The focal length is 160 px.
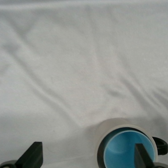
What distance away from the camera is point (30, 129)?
12.59 inches

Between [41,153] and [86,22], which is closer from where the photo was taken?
[41,153]

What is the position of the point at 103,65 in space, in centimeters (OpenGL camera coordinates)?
(4.0, 3.6, -32.4)

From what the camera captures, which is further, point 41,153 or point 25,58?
point 25,58

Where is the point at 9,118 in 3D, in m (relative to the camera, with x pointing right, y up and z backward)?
(-0.140, -0.065, -0.322)

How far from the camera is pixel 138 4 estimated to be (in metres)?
0.329

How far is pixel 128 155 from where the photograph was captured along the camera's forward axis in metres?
0.288

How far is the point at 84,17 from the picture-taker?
0.329 m

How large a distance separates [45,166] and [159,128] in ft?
0.777

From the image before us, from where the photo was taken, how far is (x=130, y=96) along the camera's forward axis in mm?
320

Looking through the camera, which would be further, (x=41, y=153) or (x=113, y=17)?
(x=113, y=17)

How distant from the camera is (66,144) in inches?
12.50

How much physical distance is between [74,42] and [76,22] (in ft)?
0.131

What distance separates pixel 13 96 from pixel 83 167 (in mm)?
193

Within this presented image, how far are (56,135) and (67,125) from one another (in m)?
0.028

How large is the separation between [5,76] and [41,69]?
0.068 meters

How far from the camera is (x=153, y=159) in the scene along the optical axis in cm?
22.5

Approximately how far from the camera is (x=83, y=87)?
32.2 cm

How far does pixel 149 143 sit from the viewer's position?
0.755 feet

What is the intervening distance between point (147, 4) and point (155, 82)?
0.526 ft

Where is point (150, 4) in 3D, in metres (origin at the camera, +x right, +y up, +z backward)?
(0.136, 0.162, -0.328)
